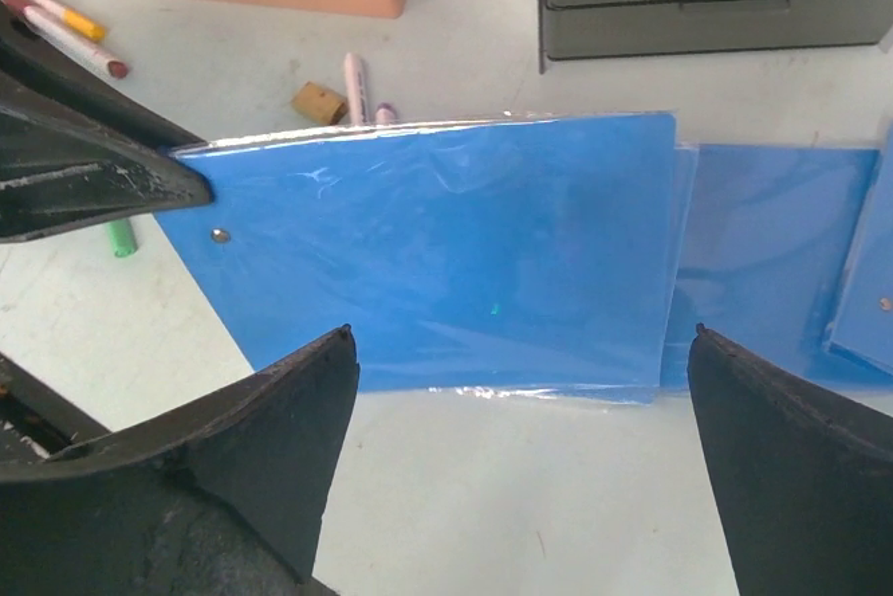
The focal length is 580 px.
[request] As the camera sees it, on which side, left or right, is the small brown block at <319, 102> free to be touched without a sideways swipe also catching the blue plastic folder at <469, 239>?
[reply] Left
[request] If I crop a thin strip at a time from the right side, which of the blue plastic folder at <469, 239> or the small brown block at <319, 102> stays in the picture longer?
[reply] The small brown block
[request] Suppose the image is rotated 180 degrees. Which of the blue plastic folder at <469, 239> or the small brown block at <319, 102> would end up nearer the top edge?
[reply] The blue plastic folder
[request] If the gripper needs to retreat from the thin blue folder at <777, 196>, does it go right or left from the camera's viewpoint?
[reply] Left
